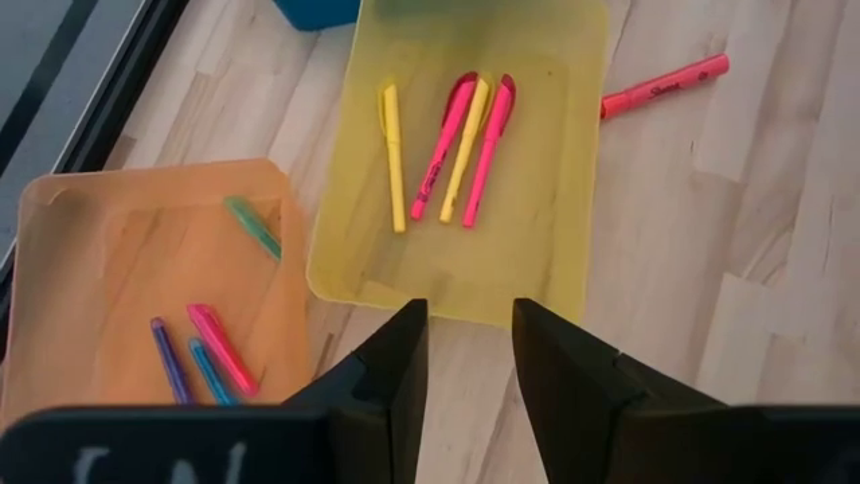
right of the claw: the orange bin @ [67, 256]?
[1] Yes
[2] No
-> 2
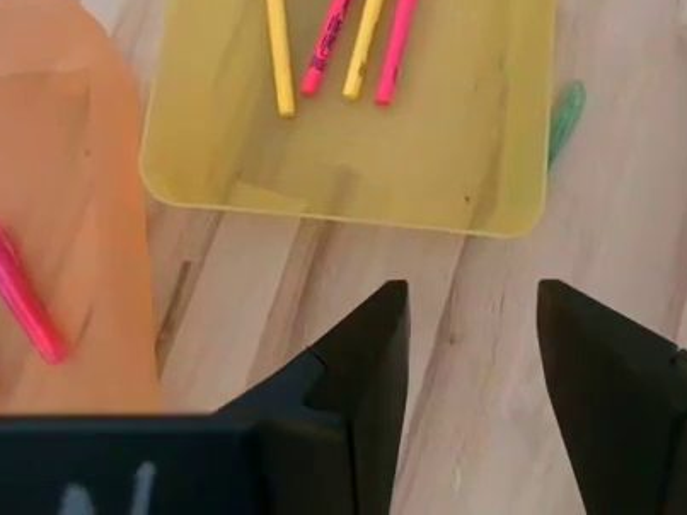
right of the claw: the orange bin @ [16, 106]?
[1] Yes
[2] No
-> 2
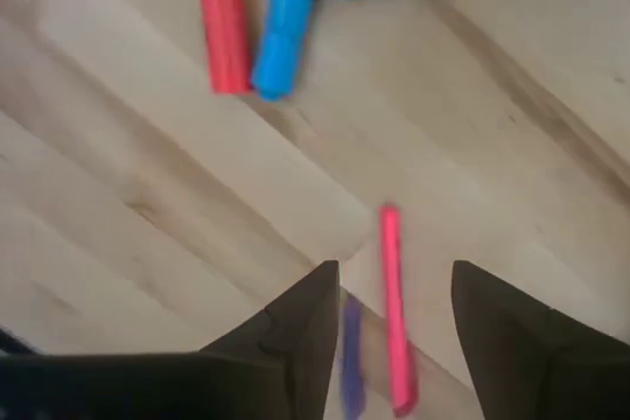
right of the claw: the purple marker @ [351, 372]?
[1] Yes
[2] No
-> 2
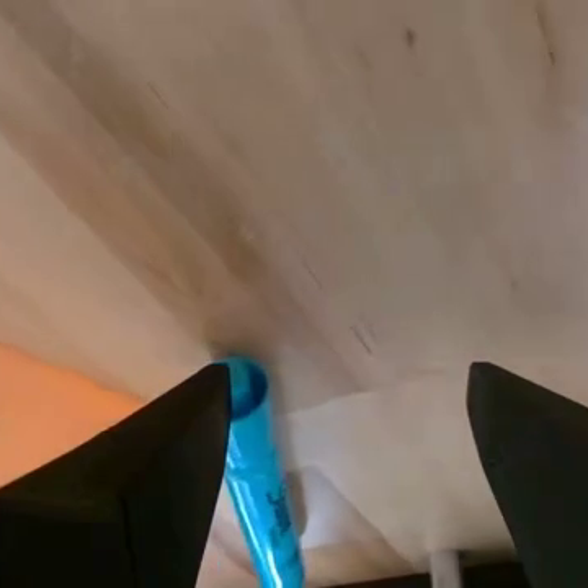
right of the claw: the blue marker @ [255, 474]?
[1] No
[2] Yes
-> 1
